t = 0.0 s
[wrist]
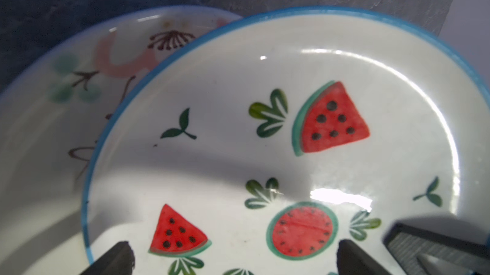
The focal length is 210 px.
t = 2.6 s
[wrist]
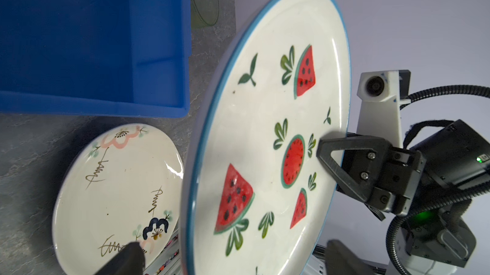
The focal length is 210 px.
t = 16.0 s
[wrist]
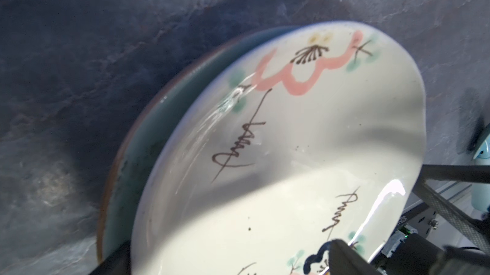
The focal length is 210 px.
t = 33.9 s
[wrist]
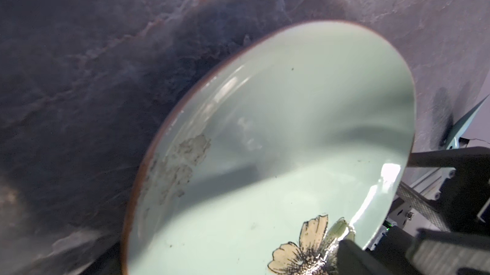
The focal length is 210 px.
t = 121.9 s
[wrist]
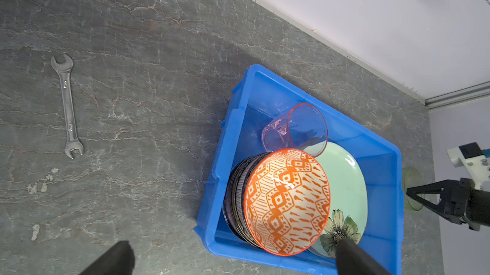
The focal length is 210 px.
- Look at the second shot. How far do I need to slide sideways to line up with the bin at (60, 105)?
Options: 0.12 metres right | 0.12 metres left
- 0.12 metres left
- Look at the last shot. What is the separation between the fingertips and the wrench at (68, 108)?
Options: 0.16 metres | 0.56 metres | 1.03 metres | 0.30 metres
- 0.30 metres
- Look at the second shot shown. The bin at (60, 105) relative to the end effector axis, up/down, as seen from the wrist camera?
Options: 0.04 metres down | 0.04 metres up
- 0.04 metres up
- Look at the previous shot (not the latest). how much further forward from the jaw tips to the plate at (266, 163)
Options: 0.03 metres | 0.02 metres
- 0.03 metres
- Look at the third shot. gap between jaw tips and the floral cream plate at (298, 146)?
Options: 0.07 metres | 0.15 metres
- 0.07 metres
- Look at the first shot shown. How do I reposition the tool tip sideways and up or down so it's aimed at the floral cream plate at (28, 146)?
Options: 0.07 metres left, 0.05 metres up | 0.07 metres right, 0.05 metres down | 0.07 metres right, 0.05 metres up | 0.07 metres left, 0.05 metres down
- 0.07 metres left, 0.05 metres up
